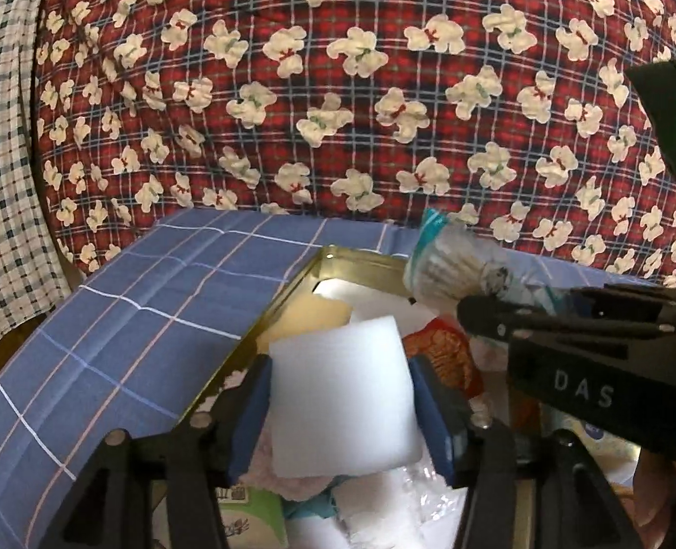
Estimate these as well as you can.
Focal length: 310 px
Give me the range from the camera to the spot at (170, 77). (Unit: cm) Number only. 35.0
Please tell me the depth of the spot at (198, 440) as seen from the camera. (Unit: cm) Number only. 6.4
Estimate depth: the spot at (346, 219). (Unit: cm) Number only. 46.7
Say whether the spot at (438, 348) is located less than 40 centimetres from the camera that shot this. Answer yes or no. Yes
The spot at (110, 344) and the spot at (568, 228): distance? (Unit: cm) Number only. 65.3
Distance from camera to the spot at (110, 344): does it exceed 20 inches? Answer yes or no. No
